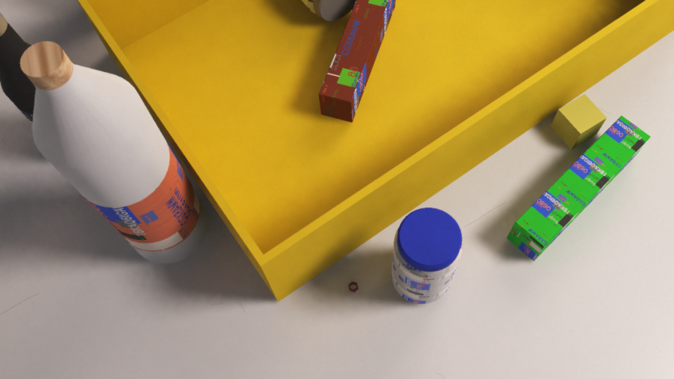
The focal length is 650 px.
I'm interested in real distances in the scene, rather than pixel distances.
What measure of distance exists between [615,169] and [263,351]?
0.41 m

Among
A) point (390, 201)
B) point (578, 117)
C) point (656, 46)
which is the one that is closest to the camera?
point (390, 201)

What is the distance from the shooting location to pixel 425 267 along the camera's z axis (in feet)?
1.88

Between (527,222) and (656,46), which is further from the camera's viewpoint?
(656,46)

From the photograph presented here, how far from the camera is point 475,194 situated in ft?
2.39

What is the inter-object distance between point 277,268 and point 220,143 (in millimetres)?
220

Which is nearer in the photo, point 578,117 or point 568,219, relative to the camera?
point 568,219

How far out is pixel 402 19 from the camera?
2.723 ft

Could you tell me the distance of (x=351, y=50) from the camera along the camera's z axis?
0.76m

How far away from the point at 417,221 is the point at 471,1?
1.247 ft

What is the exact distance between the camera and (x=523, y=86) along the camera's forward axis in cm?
64.3

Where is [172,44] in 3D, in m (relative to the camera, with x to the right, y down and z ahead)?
(-0.209, -0.184, 0.831)

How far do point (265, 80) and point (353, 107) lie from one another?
123 mm

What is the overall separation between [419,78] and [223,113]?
24.0 centimetres

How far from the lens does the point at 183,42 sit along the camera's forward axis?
0.83m

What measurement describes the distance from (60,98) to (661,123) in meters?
0.64

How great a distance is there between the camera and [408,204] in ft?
2.29

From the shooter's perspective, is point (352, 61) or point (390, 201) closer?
point (390, 201)

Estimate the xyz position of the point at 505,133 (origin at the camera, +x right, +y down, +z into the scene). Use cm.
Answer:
(18.3, -6.1, 71.3)

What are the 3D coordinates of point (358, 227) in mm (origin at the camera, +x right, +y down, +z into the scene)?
(22, 38, 658)

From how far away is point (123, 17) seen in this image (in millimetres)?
795

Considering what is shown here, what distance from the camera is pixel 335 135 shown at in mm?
764

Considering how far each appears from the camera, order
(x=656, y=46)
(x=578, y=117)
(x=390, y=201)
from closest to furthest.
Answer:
1. (x=390, y=201)
2. (x=578, y=117)
3. (x=656, y=46)
